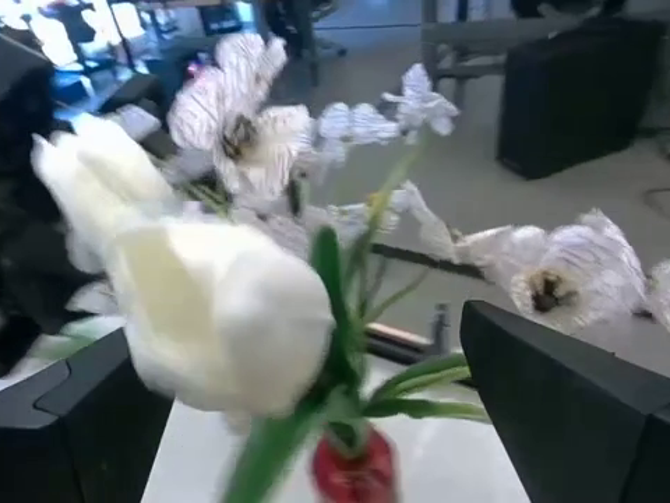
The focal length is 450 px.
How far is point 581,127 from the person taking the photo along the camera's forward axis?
6.998ft

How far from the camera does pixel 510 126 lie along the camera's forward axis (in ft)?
7.187

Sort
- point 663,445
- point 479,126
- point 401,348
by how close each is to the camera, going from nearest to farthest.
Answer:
1. point 663,445
2. point 401,348
3. point 479,126

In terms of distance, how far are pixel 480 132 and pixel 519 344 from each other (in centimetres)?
275.3

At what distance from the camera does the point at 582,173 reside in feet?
7.149

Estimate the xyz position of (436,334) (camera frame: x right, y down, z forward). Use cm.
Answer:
(9.3, 7.8, 43.6)

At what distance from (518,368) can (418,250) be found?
1809 mm

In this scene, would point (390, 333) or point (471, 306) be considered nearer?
point (471, 306)

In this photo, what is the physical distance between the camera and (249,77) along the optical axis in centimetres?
18.4

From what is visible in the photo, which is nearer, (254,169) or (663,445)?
(663,445)

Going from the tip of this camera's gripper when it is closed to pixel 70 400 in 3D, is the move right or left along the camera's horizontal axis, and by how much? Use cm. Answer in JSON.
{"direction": "left", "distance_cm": 3.6}

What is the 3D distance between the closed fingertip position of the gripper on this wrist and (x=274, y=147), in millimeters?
99

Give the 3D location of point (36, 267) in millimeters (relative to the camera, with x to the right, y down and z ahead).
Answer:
(-129, 7, 184)

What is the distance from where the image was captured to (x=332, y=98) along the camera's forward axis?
3319mm

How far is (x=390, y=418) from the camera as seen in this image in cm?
40.8

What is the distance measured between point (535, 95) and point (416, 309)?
3.547 ft

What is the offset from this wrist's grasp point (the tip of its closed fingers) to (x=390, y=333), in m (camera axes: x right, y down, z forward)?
(0.054, 0.065, 0.357)

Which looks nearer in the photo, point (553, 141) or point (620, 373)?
point (620, 373)

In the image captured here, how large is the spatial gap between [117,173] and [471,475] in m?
0.344

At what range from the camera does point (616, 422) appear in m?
0.070

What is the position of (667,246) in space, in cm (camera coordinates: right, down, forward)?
(119.8, -1.8, 174.5)

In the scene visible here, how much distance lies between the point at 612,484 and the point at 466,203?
6.996 ft

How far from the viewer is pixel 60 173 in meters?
0.135

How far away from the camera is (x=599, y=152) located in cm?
225.8

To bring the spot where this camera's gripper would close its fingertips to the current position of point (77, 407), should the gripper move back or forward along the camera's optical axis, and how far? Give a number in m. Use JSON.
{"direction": "back", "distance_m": 0.053}

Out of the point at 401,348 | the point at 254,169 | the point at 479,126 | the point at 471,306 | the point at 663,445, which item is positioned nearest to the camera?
the point at 663,445

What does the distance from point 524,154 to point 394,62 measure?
191.8cm
